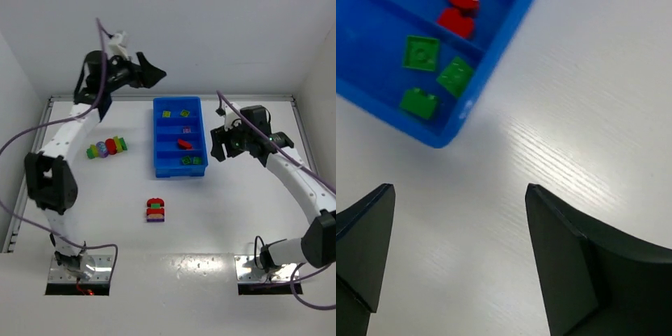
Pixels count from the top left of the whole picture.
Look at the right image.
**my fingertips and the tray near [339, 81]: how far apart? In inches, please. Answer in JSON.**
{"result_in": 6.6}

